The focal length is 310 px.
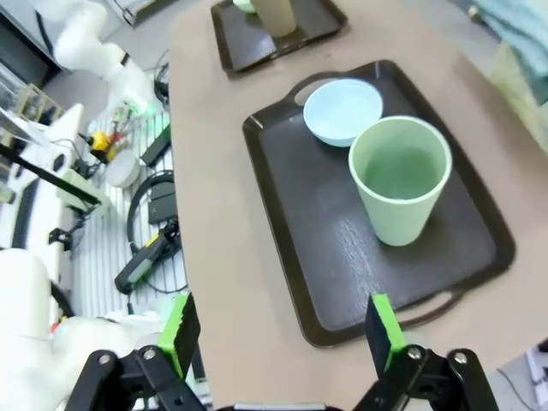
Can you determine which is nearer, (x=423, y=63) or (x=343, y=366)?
(x=343, y=366)

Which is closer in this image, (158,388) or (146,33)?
(158,388)

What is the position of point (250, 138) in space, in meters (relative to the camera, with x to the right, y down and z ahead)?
(-0.045, -0.121, 0.495)

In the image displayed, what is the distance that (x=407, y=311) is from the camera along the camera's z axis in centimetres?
33.4

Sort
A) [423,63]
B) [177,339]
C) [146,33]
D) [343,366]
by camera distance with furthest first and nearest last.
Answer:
1. [146,33]
2. [423,63]
3. [343,366]
4. [177,339]

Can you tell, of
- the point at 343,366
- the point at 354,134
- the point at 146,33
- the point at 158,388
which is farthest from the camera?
the point at 146,33

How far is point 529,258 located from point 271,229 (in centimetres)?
34.9

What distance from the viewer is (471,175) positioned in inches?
13.85

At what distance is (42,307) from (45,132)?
117.0cm

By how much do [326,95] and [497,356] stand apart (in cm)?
42.3

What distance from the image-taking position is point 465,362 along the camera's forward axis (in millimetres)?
81

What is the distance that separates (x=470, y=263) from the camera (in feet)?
1.081

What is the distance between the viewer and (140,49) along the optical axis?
2705 millimetres

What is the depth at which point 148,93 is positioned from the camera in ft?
2.922

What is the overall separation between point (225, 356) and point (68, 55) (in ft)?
2.673

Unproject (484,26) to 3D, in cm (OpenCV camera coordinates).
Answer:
(139.7, -126.2, 149.1)

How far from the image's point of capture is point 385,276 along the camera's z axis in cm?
36.3

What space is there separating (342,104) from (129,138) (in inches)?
29.77

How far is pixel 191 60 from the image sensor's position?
0.701m

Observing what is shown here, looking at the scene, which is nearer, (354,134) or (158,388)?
(158,388)

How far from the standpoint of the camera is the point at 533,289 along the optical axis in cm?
28.4

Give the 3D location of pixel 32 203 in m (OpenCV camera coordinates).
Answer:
(-0.922, -0.034, 0.912)

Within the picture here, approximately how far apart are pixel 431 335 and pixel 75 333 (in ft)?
1.599
